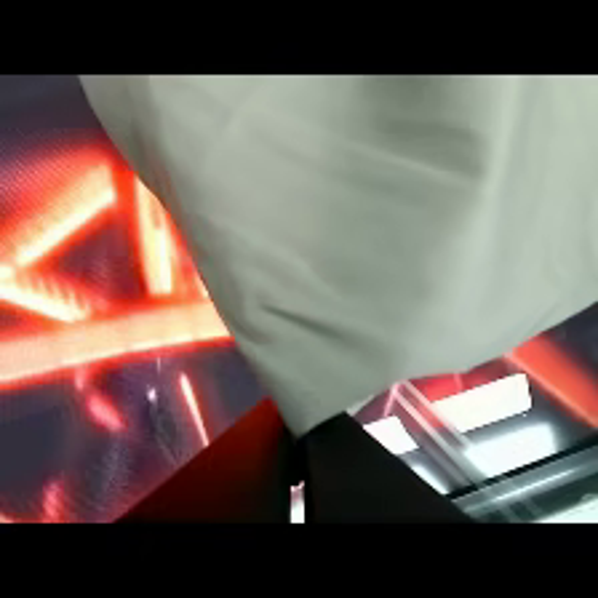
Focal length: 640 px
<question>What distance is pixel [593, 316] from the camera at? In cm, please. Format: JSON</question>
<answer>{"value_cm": 24.1}</answer>
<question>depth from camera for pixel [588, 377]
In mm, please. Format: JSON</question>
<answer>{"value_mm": 250}</answer>
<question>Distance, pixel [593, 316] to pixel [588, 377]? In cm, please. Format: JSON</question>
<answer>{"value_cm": 2.6}</answer>
